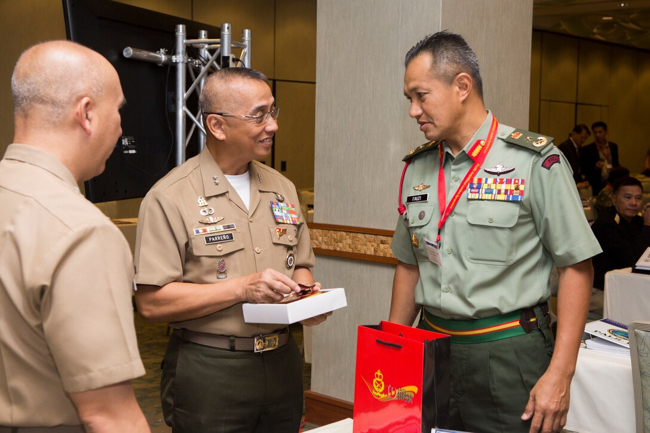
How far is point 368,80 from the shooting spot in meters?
3.54

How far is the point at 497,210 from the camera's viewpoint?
6.09 feet

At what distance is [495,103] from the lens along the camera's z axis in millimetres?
3531

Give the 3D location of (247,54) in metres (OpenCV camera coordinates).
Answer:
(-0.40, -0.84, 3.50)

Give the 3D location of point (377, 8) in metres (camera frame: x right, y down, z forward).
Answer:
(0.27, -1.07, 3.48)

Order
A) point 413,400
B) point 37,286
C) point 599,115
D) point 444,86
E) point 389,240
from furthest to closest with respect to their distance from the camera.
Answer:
point 599,115 > point 389,240 > point 444,86 > point 413,400 > point 37,286

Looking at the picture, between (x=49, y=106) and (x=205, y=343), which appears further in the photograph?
(x=205, y=343)

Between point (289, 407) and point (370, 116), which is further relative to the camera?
point (370, 116)

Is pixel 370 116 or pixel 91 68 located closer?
pixel 91 68

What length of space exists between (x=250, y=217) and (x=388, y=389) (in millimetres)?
709

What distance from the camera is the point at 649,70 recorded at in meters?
14.3

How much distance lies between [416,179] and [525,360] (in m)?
0.62

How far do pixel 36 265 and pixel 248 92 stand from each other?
108 cm

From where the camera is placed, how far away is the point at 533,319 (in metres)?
1.85

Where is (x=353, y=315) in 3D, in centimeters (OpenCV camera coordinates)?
(16, 54, 367)

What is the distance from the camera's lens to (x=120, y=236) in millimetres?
1132

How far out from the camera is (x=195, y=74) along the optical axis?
345 cm

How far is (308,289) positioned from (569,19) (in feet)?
32.2

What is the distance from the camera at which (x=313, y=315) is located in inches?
71.8

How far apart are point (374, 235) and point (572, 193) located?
179 cm

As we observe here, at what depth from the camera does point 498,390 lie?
1.84 metres

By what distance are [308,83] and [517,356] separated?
7.79 m

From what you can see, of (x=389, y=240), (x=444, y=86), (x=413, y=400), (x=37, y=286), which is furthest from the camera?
(x=389, y=240)
